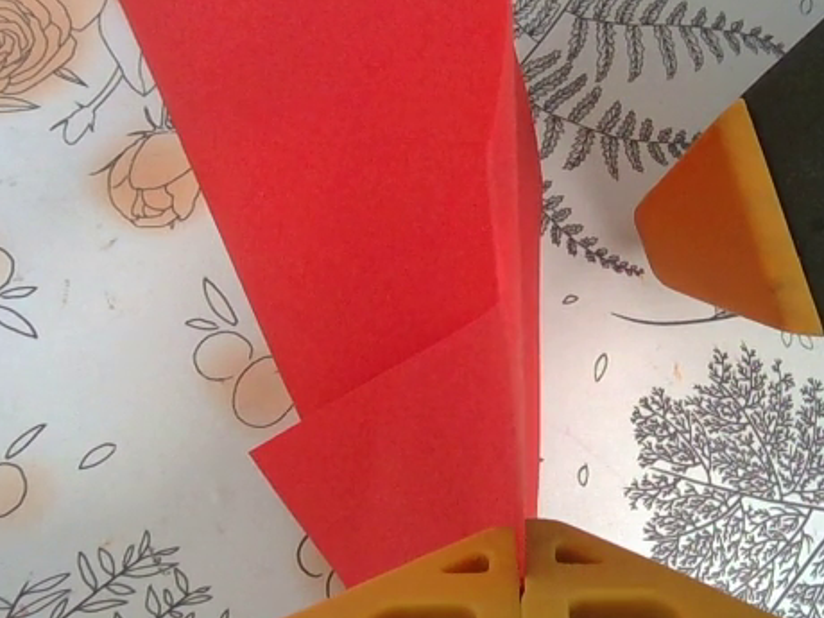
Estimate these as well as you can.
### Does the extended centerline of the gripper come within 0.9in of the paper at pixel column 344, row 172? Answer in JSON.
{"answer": false}

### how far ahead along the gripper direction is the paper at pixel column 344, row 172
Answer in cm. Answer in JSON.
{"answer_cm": 4.3}

